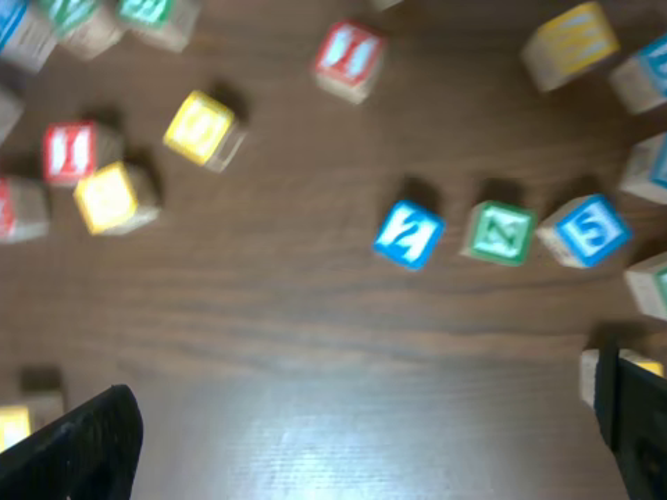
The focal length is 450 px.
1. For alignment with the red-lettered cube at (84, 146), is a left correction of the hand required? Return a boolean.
true
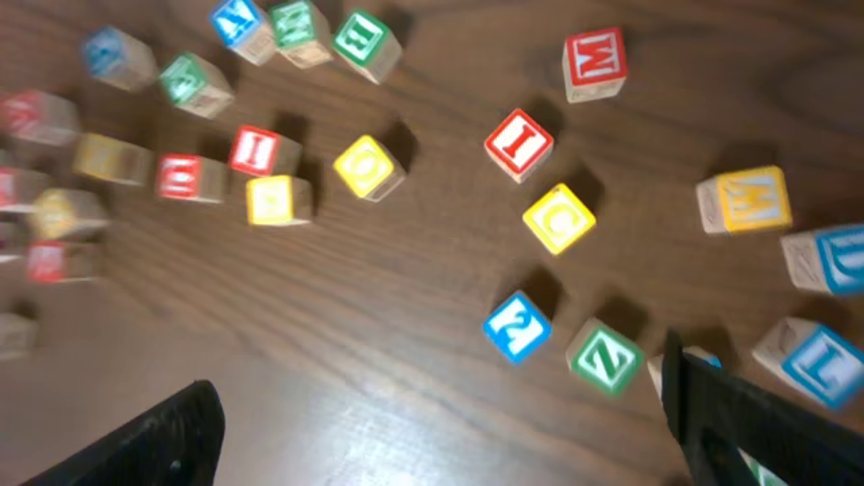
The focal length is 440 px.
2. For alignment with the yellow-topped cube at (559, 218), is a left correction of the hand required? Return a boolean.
false
